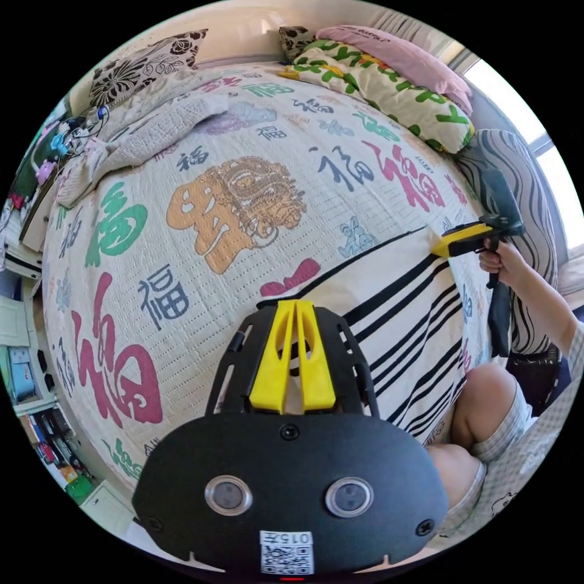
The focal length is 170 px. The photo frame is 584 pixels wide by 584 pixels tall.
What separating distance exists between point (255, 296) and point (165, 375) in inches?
5.80

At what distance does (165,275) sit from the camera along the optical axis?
0.574ft

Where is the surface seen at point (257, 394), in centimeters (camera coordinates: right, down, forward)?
(-1.5, 4.0, 6.3)

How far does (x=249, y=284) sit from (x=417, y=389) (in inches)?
11.46

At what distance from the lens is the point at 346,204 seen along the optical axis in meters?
0.23

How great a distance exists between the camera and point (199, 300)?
17.8 centimetres

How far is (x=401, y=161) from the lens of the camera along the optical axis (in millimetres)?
285

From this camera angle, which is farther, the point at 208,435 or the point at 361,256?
the point at 361,256

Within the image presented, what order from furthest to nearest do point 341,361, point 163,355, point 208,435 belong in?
point 163,355 > point 341,361 > point 208,435

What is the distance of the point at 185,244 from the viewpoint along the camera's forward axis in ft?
0.61

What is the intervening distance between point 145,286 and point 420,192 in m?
0.53

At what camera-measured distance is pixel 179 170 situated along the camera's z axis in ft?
0.65

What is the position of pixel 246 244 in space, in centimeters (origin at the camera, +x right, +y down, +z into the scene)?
(-5.7, -6.4, 19.6)

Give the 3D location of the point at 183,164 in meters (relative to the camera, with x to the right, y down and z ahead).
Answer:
(-0.191, -0.228, 0.201)

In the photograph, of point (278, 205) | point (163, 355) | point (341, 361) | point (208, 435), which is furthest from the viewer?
point (278, 205)

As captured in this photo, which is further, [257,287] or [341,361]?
[257,287]

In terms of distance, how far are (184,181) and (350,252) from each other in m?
0.28

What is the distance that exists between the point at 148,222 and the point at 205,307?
164mm

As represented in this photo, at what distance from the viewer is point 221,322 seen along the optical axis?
178mm

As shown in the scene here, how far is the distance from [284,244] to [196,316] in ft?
0.44

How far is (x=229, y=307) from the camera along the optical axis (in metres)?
0.18

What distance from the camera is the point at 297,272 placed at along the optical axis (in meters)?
0.20

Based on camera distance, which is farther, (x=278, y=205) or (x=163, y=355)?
(x=278, y=205)
